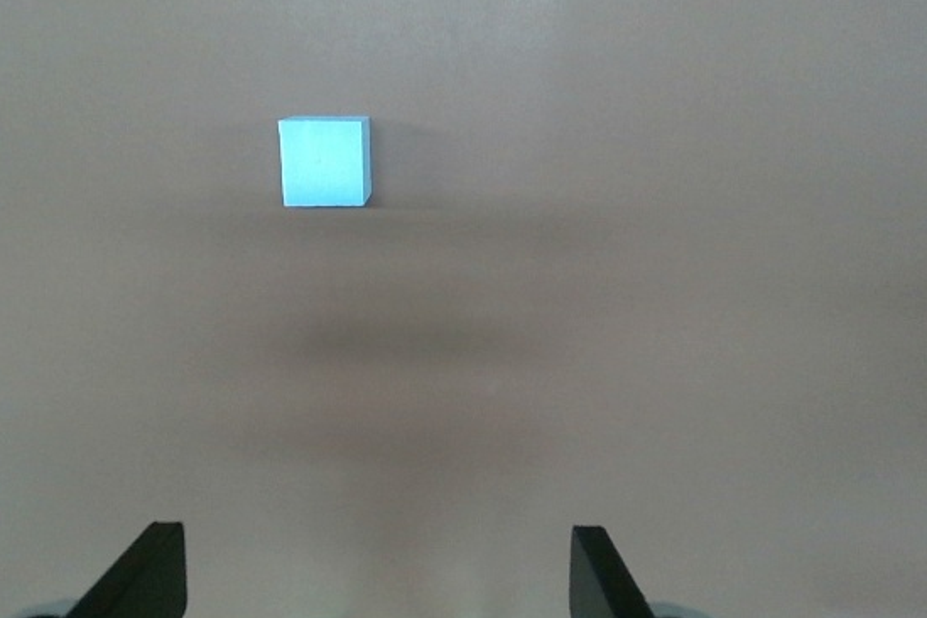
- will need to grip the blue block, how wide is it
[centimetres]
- 6.4 cm
